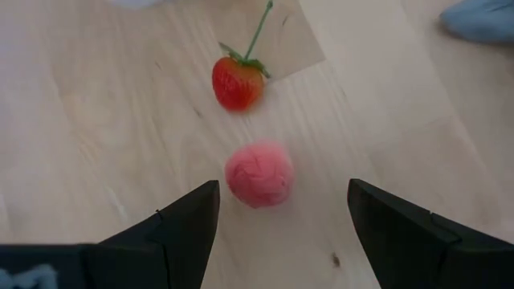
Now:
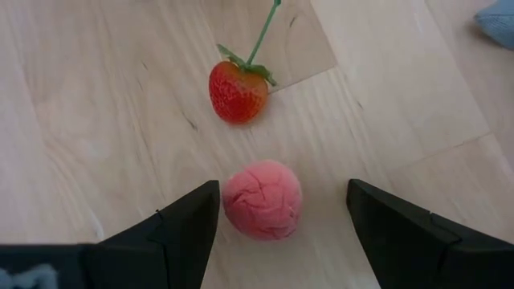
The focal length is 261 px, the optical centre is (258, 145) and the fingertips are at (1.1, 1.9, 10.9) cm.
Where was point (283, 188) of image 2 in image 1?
[276, 161]
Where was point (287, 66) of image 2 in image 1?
[280, 61]
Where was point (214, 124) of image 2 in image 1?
[216, 111]
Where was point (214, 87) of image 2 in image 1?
[217, 79]
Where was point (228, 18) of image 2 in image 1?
[228, 19]
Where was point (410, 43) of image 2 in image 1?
[387, 39]
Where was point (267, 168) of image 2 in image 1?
[261, 145]
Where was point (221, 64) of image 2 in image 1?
[222, 60]
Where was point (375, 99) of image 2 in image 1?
[356, 87]
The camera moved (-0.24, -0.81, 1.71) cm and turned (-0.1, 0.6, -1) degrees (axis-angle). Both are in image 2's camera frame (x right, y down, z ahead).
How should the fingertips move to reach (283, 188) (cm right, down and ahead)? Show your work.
In image 1: (276, 161)
Lens distortion: small
Without the rotation = (276, 161) rotated by (0.1, -0.6, 1) degrees = (273, 161)
Parallax in y = 161 - 188 = -27 px
Pixels from centre = 161 - 145 = 16 px
Depth = (focal length * move down - pixels from centre * move ahead) / parallax = (261 * (-0.81) - 16 * 1.71) / (-27) = (-211.41 - 27.36) / (-27) = -238.77 / (-27) = 8.8 cm
Right of the camera = (x - centre x) * depth / focal length = (283 - 258) * 8.8 / 261 = 0.8 cm
Down from the camera = (y - centre y) * depth / focal length = (188 - 145) * 8.8 / 261 = 1.4 cm
Offset = (right, down, depth) - fingertips = (0.8, 1.4, 8.8) - (1.1, 1.9, 10.9) = (-0.3, -0.5, -2.1) cm
Between the fingers? maybe
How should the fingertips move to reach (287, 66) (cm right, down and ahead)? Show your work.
In image 1: (280, 61)
Lens distortion: small
Without the rotation = (280, 61) rotated by (0.1, -0.6, 1) degrees = (279, 61)
Parallax in x = 279 - 287 = -8 px, too small to triangulate
Estimated depth: about 11.4 cm
Right of the camera = (x - centre x) * depth / focal length = (287 - 258) * 11.4 / 261 = 1.3 cm
Down from the camera = (y - centre y) * depth / focal length = (66 - 145) * 11.4 / 261 = -3.5 cm
Offset = (right, down, depth) - fingertips = (1.3, -3.5, 11.4) - (1.1, 1.9, 10.9) = (0.2, -5.4, 0.5) cm
Between the fingers? no
